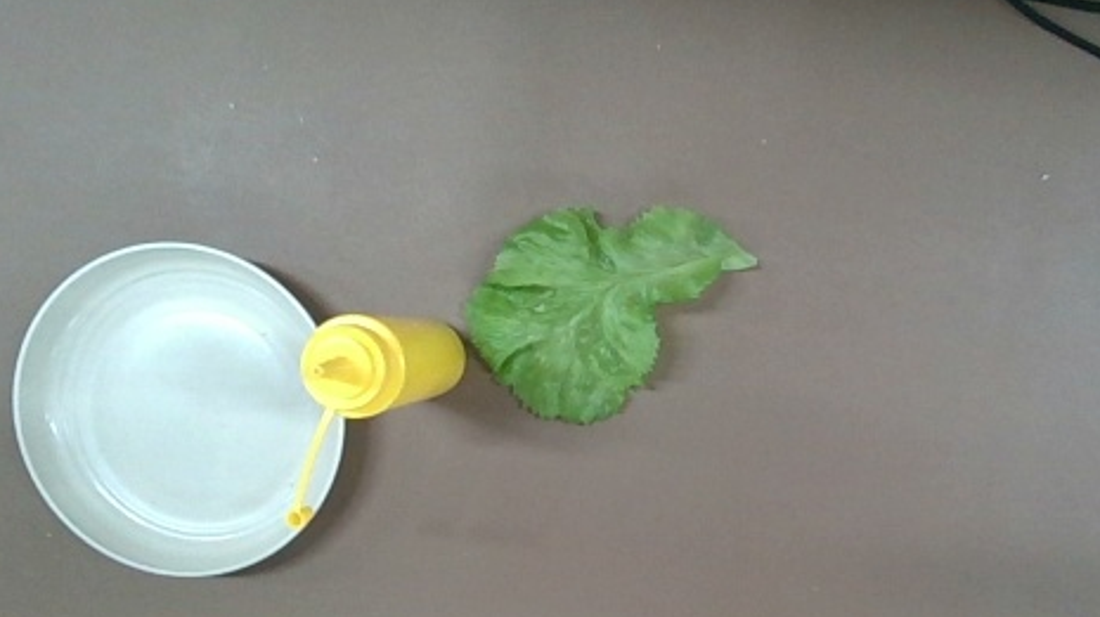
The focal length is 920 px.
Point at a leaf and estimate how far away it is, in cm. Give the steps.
Position in the image: (564, 310)
Edges: (509, 383), (672, 209)
Apparent size = sqrt((672 - 509)^2 + (383 - 209)^2) = 238 px
Physical size ≈ 14.1 cm
Depth = focal length * physical size / apparent size = 920 * 14.1 / 238 = 54.5 cm
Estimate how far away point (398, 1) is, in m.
0.536
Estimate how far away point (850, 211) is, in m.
0.542
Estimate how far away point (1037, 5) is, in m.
0.528
